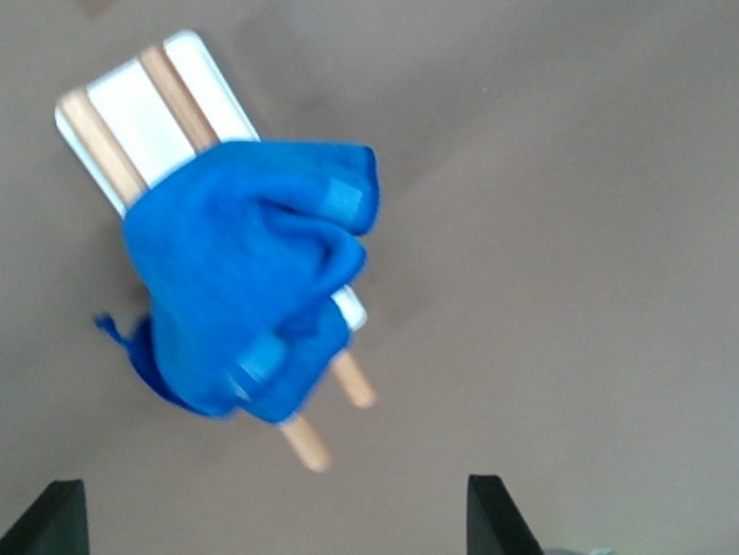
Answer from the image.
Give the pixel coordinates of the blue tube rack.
There isn't a blue tube rack in this view.
